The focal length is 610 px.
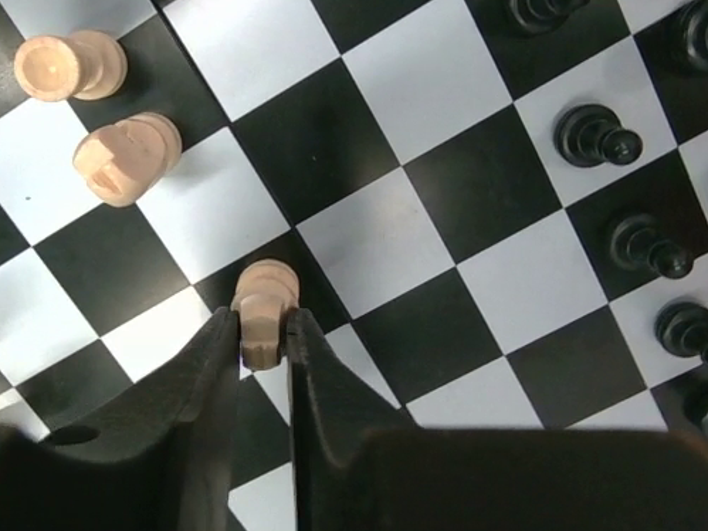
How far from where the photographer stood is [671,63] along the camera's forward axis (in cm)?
15.5

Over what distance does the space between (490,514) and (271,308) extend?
108 millimetres

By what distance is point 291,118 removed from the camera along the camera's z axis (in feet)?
0.496

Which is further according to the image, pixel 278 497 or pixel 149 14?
pixel 278 497

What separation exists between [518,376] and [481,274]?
3.4 cm

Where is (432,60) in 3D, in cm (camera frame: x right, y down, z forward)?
(1.9, -5.0, 15.0)

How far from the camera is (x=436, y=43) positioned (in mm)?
149

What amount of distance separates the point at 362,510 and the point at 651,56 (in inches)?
5.99

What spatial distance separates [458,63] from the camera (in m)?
0.151

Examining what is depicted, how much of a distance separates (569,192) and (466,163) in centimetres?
2.9

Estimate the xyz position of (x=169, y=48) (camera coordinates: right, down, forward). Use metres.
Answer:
(-0.045, -0.053, 0.143)

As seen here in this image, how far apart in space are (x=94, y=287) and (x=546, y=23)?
13.2 centimetres

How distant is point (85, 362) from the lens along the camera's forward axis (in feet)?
0.553

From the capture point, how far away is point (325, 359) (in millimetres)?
107

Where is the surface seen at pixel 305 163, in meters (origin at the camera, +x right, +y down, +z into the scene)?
(-0.013, -0.026, 0.155)

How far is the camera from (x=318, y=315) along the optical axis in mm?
170

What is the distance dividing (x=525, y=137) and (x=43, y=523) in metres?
0.144

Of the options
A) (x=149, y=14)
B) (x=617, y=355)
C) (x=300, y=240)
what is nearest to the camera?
(x=149, y=14)

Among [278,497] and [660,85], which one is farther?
[278,497]

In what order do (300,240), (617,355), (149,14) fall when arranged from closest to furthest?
(149,14), (300,240), (617,355)

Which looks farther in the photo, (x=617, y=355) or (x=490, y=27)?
(x=617, y=355)

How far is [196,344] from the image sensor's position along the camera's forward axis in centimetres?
11.3

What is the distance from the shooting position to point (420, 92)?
15.2 centimetres
